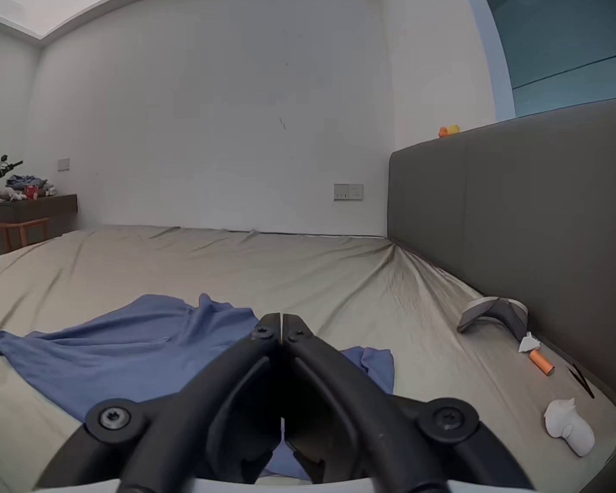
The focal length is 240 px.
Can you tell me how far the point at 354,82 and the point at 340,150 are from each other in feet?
1.469

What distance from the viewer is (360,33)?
113.0cm

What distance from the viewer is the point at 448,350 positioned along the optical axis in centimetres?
42.2

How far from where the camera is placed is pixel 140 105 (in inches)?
45.24

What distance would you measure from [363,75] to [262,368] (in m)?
1.602

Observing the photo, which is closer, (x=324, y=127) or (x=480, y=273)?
(x=480, y=273)

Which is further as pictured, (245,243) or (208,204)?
(208,204)

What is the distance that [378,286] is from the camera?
73.9 cm

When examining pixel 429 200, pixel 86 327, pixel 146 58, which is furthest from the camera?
pixel 146 58

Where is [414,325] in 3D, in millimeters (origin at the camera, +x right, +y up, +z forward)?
(249, -187, 525)

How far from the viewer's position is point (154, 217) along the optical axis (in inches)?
53.33

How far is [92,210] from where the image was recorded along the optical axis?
1305 millimetres

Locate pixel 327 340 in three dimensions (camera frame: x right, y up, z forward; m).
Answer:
(0.043, -0.192, 0.479)

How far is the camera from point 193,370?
1.117 ft

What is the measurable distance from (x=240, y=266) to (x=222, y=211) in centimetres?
64.7

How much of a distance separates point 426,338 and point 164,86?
1.808 meters

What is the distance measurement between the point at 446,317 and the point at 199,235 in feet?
3.952

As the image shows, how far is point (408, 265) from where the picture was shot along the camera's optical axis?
918 millimetres

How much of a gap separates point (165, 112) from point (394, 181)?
57.46 inches

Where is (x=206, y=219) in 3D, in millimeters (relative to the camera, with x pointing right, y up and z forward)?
(-614, 155, 1382)

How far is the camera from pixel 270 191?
4.482ft

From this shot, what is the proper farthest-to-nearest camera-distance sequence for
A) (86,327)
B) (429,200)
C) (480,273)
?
(429,200) > (480,273) > (86,327)

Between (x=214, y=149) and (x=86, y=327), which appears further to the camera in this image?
(x=214, y=149)
